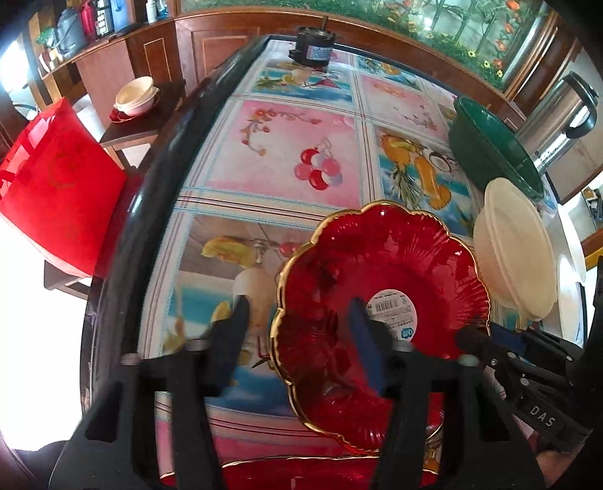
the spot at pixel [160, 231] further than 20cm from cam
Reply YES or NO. NO
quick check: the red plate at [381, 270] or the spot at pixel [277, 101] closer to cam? red plate at [381, 270]
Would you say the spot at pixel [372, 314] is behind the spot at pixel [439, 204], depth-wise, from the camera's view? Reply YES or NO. NO
